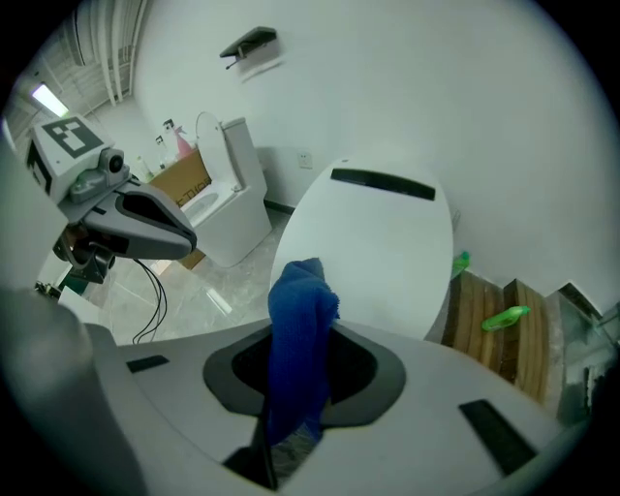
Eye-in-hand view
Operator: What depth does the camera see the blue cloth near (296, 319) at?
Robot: 72mm
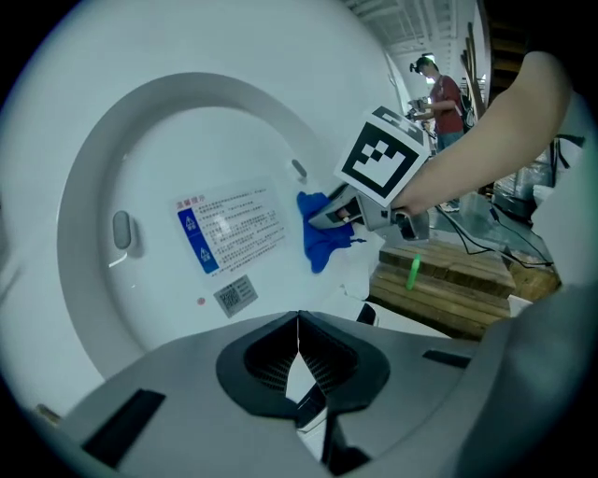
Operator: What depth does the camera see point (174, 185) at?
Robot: 128mm
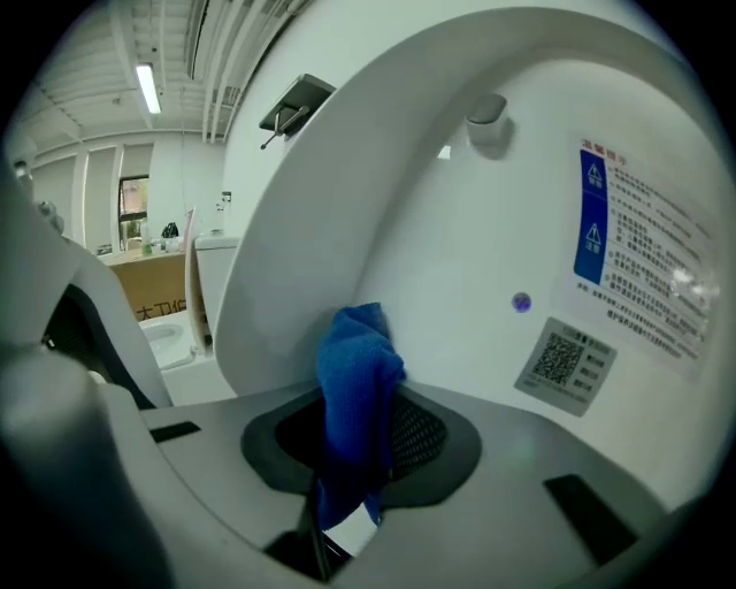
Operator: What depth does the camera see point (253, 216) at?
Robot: 64mm
